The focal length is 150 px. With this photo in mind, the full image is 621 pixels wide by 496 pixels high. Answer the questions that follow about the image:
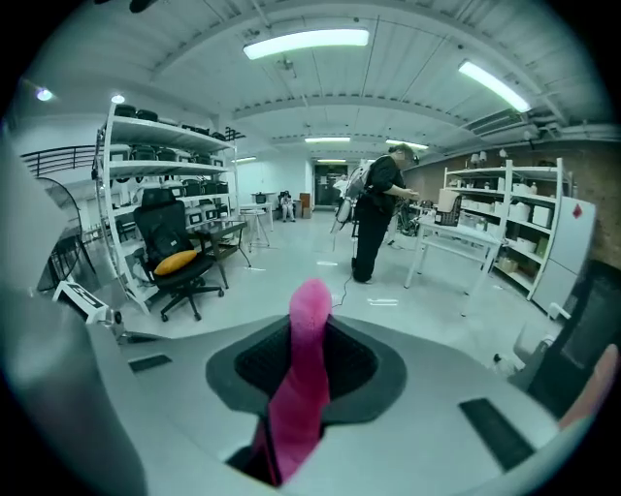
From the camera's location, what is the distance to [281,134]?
12.484 feet

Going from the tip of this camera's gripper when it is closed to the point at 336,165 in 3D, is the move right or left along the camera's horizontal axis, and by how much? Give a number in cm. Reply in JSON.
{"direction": "right", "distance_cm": 90.1}

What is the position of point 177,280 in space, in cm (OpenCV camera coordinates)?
(-103.8, 27.7, 87.4)

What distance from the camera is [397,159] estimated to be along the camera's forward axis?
1.177 meters

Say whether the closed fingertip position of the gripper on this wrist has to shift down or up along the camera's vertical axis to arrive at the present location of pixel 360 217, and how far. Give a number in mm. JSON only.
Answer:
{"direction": "up", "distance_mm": 322}

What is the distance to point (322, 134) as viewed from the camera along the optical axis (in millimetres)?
3859

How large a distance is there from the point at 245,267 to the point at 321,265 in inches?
42.71

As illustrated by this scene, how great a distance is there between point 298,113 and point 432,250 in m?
4.204

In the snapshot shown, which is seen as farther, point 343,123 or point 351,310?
point 343,123

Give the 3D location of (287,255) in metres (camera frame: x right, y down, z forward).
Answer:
(-0.397, 0.175, 2.373)

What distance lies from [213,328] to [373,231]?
1657 mm

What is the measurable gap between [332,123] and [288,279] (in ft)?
12.845

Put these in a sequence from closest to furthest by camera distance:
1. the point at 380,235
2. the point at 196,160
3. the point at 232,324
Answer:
the point at 232,324 → the point at 380,235 → the point at 196,160

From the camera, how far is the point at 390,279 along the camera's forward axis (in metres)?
1.685

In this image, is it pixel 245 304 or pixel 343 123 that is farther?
pixel 343 123

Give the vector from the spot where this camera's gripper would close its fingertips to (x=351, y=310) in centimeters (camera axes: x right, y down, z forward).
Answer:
(36.8, 54.6, 113.2)

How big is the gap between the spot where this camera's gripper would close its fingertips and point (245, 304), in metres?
1.417

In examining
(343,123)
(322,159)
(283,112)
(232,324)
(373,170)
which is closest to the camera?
(232,324)

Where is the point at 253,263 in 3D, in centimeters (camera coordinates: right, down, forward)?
(-85.6, 28.6, 206.1)

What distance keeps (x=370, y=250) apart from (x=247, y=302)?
132.5cm

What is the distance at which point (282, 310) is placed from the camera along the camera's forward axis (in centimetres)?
123.6

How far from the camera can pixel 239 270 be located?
1.853m

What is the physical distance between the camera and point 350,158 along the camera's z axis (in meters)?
4.814

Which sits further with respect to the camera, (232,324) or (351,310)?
(351,310)

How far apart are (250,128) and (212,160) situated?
211.7 cm

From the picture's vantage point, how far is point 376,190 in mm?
1182

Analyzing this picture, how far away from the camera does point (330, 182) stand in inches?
206.69
